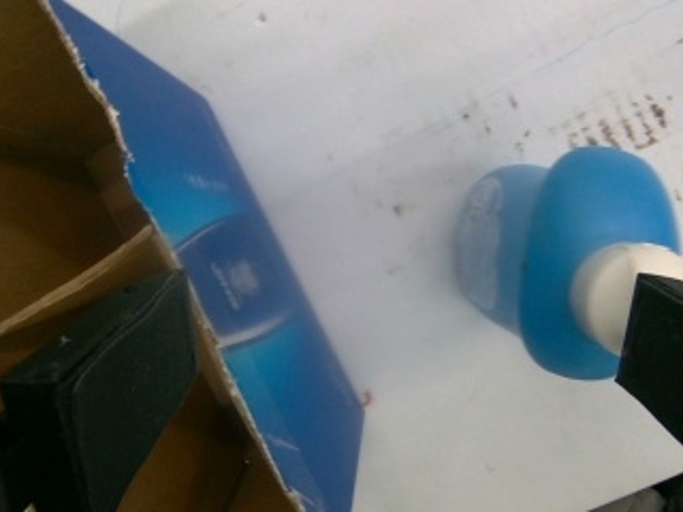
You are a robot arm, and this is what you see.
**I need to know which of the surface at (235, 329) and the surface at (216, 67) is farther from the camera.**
surface at (216, 67)

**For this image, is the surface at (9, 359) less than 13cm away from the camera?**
No.

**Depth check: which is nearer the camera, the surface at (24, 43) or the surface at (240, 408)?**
surface at (240, 408)

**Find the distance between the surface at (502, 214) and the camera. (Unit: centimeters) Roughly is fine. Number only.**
21

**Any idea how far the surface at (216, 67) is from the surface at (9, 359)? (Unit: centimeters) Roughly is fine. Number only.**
21

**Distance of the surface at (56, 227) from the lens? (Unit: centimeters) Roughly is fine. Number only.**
27

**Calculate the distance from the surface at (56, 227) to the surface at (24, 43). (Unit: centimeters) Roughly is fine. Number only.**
10

